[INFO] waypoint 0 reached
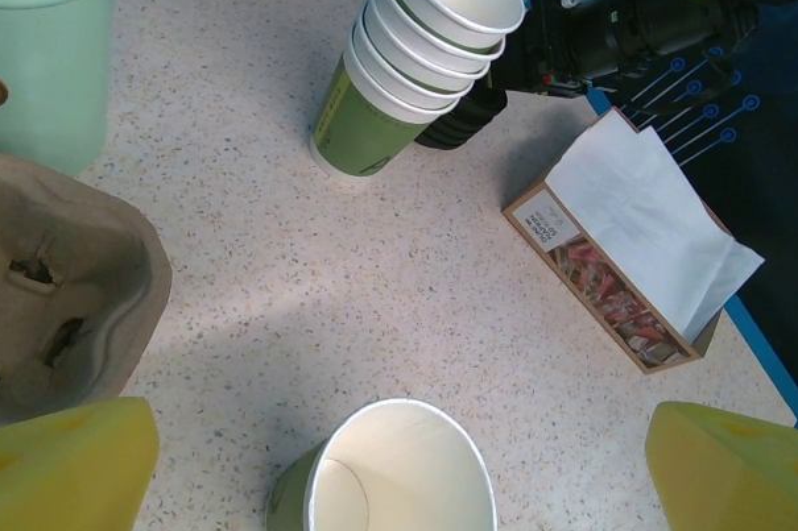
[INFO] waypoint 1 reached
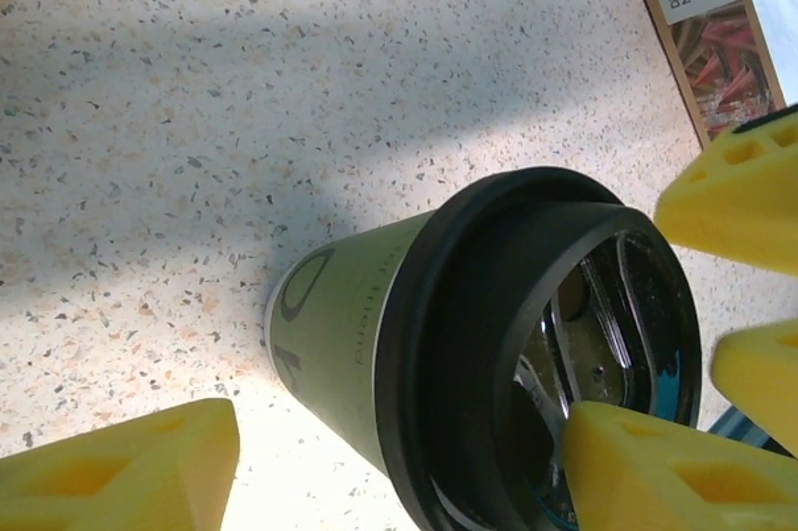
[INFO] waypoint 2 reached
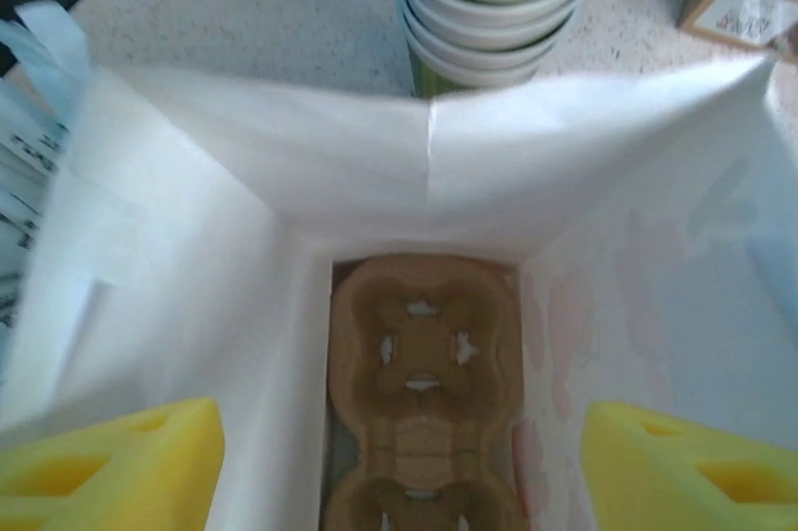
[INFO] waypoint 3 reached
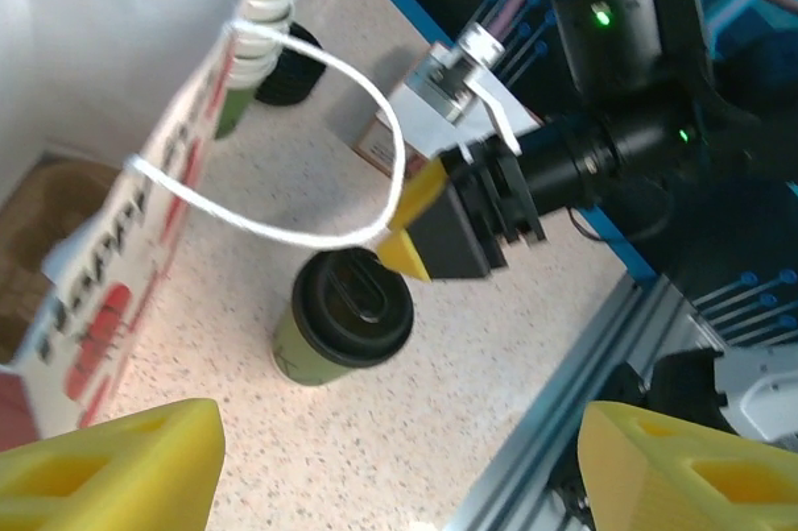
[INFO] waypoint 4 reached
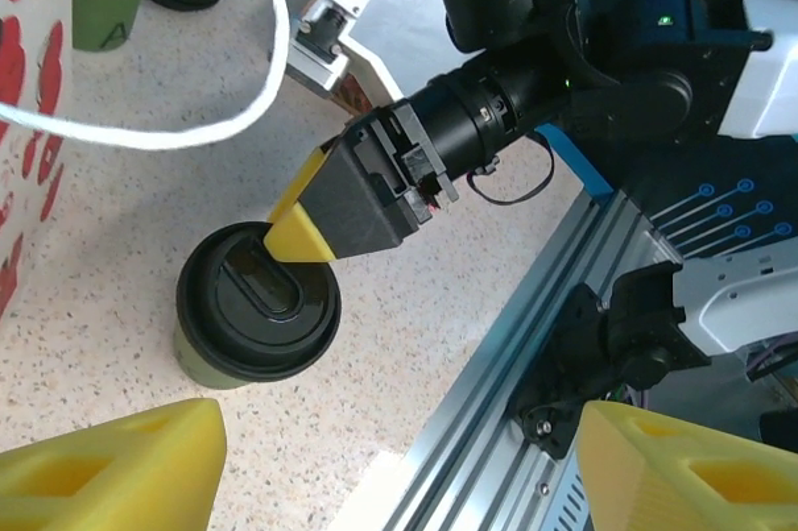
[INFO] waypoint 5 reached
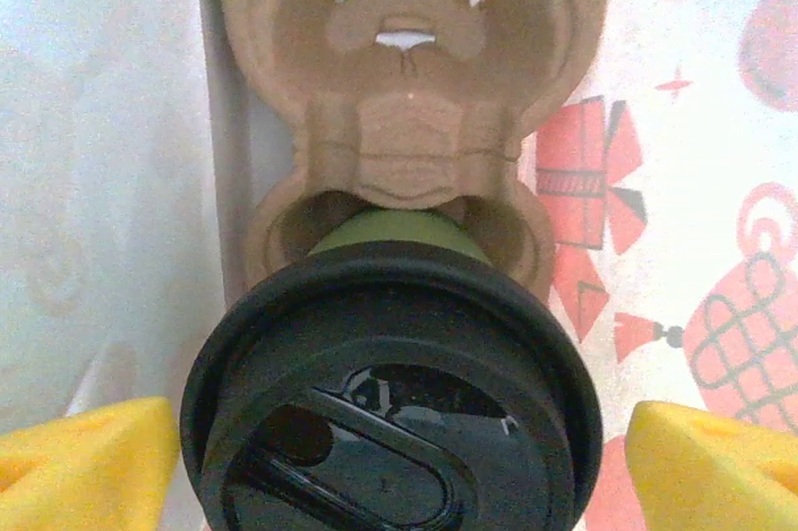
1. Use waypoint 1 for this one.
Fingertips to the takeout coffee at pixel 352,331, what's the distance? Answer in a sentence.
Distance is 2.3 cm.
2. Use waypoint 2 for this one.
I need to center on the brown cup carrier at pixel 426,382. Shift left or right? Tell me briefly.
The brown cup carrier at pixel 426,382? right.
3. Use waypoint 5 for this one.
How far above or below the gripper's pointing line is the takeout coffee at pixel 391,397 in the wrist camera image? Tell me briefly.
Looks like 1.9 cm up.
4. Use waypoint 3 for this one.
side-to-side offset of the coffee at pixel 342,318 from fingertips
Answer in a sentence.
It comes to 3.8 cm left.
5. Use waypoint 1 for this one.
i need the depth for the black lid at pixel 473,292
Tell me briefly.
Somewhere near 9.1 cm.
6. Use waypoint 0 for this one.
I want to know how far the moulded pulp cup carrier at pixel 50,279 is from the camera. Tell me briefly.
Roughly 22.9 cm from the viewpoint.
